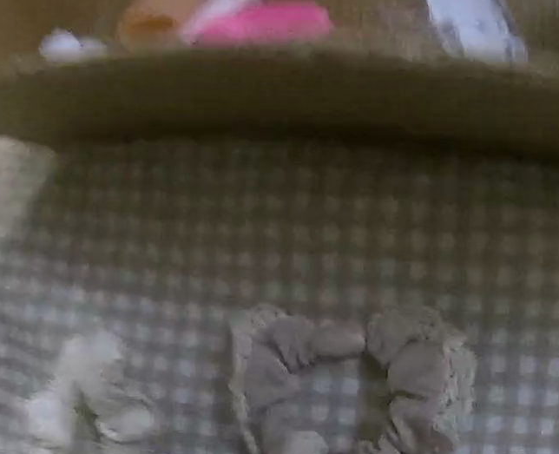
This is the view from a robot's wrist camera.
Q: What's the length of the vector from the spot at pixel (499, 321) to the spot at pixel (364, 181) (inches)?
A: Estimated: 1.9 inches.
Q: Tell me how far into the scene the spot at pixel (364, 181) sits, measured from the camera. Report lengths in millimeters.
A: I'd estimate 134 millimeters.
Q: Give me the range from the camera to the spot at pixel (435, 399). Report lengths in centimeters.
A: Depth: 10.9 centimeters.
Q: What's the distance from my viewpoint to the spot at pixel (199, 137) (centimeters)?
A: Estimated at 15.1 centimeters.
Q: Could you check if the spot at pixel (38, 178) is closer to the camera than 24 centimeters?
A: yes
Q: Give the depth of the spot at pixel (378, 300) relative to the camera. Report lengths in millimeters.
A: Close to 124 millimeters.
